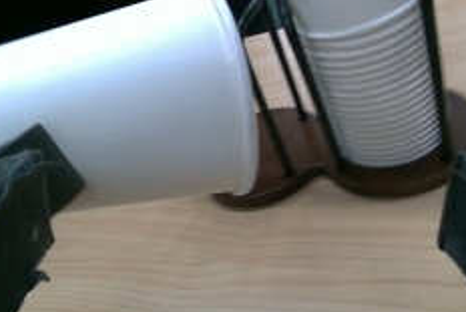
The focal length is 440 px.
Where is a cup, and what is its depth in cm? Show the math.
Position in the image: (95, 115)
Opposite edges: (65, 26), (114, 205)
Apparent size = √((114 - 65)² + (205 - 26)²) = 186 px
Actual size ≈ 5.8 cm
Distance = focal length × actual size / apparent size = 440 × 5.8 / 186 = 13.7 cm
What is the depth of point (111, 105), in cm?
12.5
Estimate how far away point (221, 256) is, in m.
0.301
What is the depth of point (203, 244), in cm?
31.7
